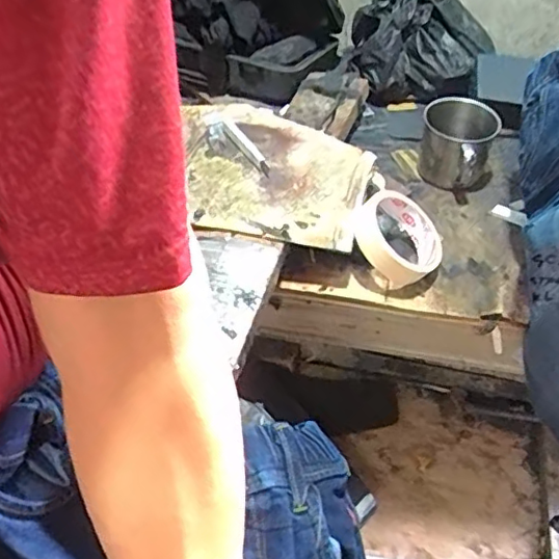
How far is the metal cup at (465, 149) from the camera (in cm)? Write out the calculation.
Edge pixels: (455, 96), (455, 192)
Real size ≈ 10.7 cm
Size in the image = 192 - 96 = 96 px
Focal length ≈ 620 px
Depth = focal length · real size / size in the image = 620 · 10.7 / 96 = 69.1 cm
